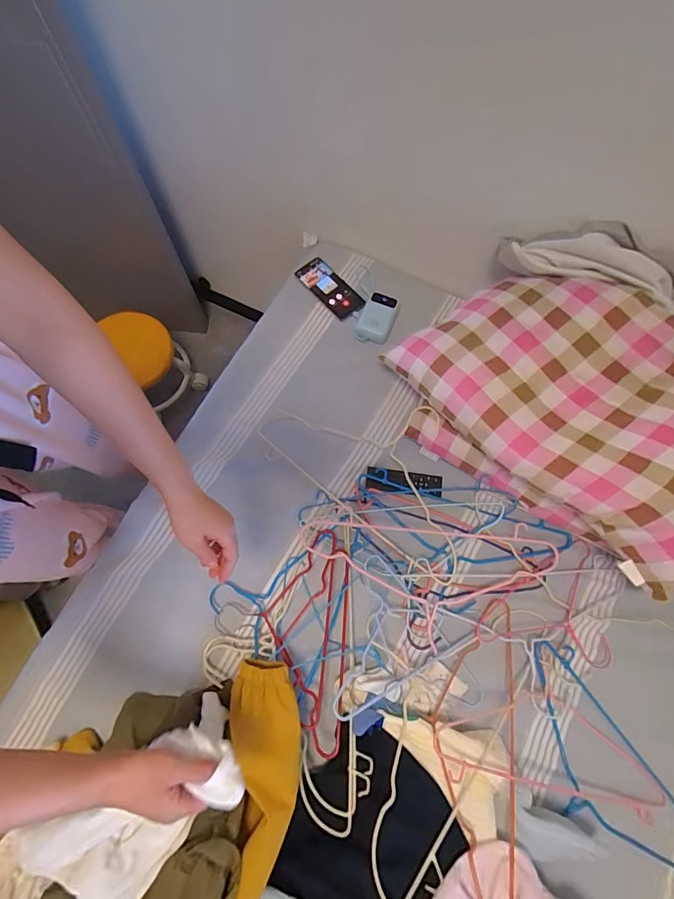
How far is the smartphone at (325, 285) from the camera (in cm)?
92.2
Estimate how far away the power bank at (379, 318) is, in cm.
87.9
